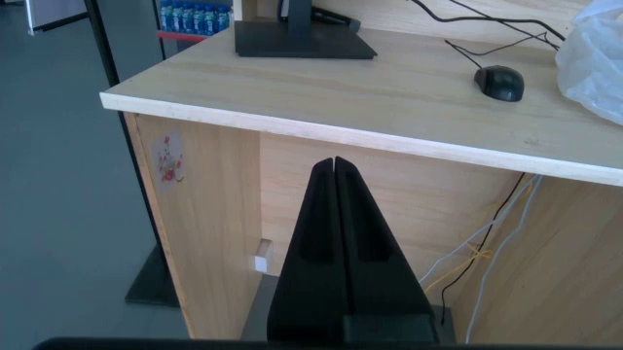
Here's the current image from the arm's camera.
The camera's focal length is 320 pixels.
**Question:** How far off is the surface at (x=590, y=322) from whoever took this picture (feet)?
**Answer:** Roughly 2.0 ft.

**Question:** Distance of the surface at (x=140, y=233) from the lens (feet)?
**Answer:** Roughly 4.5 ft.

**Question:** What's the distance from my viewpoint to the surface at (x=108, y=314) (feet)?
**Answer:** Roughly 3.7 ft.

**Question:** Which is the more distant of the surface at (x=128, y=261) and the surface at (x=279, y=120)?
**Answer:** The surface at (x=128, y=261).

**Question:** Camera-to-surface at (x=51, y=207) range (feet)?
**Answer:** Roughly 4.7 ft.

